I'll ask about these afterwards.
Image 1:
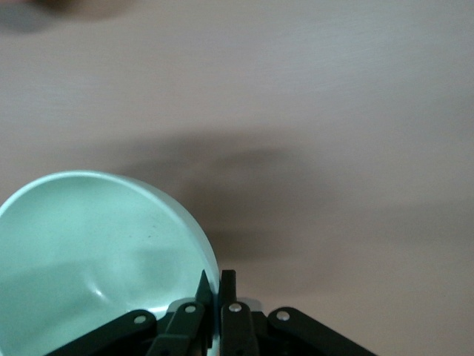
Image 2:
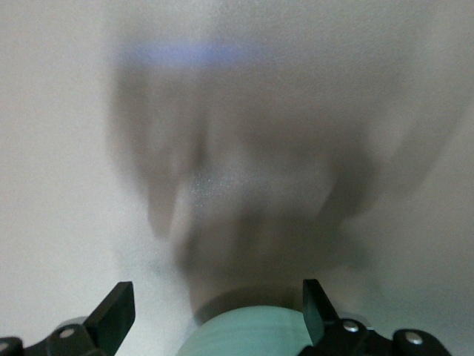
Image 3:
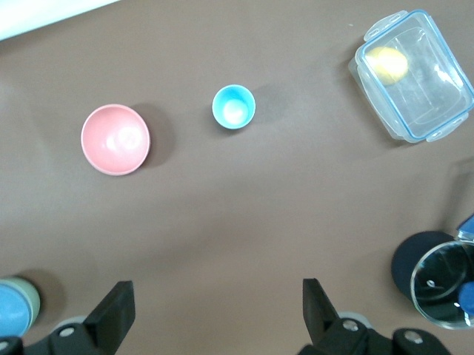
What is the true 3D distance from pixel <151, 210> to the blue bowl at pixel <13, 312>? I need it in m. Approx. 0.357 meters
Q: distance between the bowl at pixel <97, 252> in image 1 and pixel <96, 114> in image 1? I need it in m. Approx. 0.117 meters
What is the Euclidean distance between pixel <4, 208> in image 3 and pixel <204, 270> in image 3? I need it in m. Approx. 0.465 meters
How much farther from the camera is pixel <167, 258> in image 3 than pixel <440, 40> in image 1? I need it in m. 0.429 meters
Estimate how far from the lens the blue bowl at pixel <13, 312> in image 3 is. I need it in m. Approx. 0.599 meters
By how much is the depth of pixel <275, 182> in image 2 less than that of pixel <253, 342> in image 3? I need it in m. 0.494 meters
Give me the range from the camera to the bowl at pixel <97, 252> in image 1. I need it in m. Approx. 0.181 meters
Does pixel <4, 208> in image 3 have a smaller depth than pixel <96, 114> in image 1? No
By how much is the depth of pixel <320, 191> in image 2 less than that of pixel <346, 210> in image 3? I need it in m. 0.451 meters
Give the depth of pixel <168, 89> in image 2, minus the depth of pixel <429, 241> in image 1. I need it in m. -0.108 meters
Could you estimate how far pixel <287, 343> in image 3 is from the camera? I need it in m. Approx. 0.635 meters
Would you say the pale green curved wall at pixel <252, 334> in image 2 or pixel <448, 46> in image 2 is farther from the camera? The pale green curved wall at pixel <252, 334> in image 2
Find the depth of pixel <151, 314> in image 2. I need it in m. Approx. 0.205 meters
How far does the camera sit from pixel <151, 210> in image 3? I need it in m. Approx. 0.615 meters
